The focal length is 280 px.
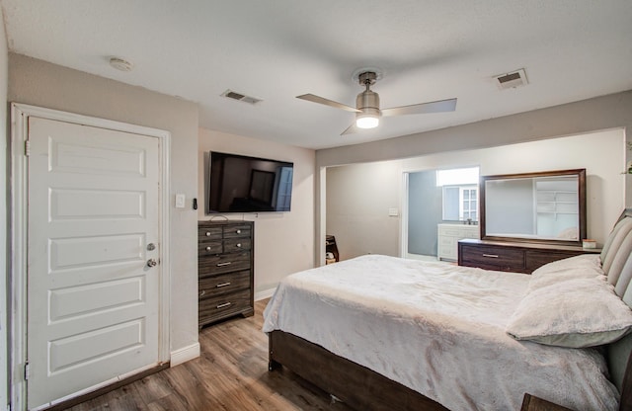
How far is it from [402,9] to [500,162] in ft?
11.5

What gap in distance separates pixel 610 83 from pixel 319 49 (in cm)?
231

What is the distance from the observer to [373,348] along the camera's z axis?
66.8 inches

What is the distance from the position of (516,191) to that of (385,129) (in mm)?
2124

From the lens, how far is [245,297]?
139 inches

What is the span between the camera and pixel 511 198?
3.95 meters

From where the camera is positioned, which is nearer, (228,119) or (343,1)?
(343,1)

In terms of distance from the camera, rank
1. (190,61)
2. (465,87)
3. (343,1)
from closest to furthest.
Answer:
(343,1) → (190,61) → (465,87)

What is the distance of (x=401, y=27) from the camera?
150 centimetres

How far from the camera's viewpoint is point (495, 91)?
2322 mm

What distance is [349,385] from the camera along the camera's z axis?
6.04 feet

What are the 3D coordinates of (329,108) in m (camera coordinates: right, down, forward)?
(0.13, -0.93, 2.71)

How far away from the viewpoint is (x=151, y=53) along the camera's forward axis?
179 centimetres

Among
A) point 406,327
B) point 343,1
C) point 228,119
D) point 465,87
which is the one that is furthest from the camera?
point 228,119

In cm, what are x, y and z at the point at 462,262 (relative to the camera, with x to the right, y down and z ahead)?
(205, 80, 394)

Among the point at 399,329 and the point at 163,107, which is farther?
the point at 163,107

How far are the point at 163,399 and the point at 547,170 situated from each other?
482 cm

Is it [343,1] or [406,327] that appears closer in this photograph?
[343,1]

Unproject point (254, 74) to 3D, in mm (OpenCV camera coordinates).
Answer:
(-449, -952, 2049)

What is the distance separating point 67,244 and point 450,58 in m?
2.89

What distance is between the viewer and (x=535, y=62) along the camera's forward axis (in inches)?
73.7

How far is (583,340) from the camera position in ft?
3.71

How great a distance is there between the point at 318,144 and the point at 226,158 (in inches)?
58.6
